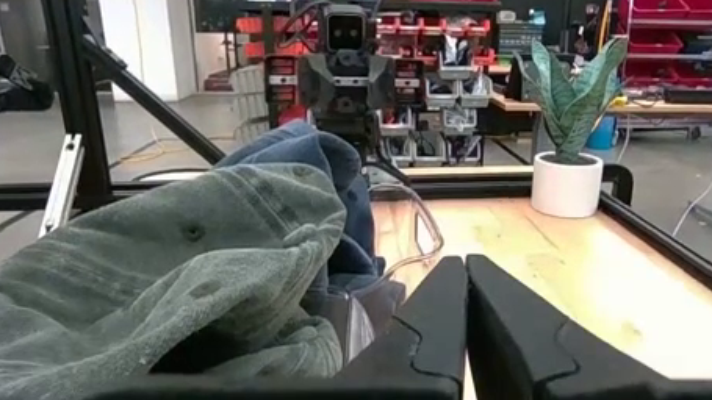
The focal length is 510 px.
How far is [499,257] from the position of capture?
564mm

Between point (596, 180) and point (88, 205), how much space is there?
72.3cm

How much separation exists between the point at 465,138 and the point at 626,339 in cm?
208.0

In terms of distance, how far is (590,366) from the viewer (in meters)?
0.058

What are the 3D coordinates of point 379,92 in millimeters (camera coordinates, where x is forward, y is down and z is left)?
(561, -119, -27)

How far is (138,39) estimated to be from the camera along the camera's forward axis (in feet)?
16.085

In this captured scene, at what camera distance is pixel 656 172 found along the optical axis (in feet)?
12.050

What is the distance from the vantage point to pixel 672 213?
2892 mm

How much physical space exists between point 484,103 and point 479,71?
15.2 centimetres

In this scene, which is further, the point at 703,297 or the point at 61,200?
the point at 61,200

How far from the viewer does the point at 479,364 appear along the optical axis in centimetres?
8.5

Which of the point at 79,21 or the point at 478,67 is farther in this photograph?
the point at 478,67

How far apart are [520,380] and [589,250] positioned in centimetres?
56.9

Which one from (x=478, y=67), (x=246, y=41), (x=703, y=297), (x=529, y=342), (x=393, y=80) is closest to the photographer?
(x=529, y=342)

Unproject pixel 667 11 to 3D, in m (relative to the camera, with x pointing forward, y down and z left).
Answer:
(3.271, -1.314, -2.168)

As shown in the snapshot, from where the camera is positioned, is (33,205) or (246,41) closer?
(33,205)

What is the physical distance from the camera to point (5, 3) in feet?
15.606

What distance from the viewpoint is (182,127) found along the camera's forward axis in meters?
0.746

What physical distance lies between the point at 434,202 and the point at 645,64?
131.70 inches

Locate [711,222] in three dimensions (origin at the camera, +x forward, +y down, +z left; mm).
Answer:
(2839, 140, -2149)

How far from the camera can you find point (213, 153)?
29.80 inches

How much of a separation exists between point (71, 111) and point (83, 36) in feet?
0.341

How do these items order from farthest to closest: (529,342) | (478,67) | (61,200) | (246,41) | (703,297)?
(246,41) → (478,67) → (61,200) → (703,297) → (529,342)
